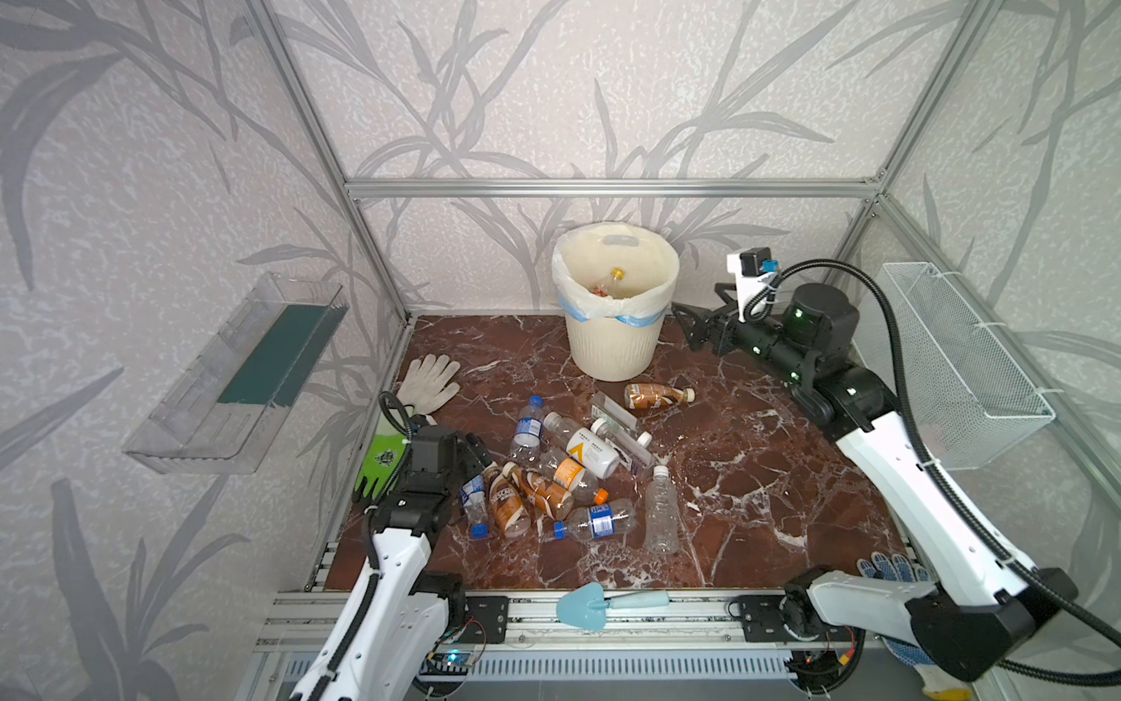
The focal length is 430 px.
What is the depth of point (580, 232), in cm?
99.3
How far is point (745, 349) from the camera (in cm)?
57.8
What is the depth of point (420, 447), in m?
0.611
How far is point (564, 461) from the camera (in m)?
0.892
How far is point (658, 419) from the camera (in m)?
1.016
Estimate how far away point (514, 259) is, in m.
1.149
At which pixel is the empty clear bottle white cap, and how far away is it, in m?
(661, 492), 0.892 m
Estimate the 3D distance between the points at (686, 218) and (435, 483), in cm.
82.3
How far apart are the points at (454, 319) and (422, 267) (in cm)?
16.6
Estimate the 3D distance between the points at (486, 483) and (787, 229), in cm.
94.1
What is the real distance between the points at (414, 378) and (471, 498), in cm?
38.8
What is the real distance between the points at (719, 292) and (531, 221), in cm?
56.6
